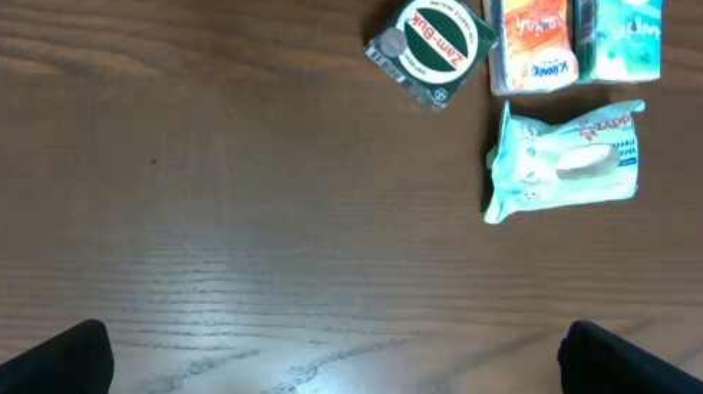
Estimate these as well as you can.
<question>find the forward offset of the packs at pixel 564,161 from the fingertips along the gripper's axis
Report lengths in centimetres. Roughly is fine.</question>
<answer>21 centimetres or so.</answer>
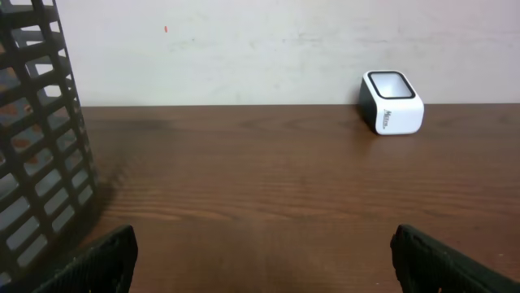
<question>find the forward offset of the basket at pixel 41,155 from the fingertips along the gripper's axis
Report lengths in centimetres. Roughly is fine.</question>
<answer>13 centimetres or so.</answer>
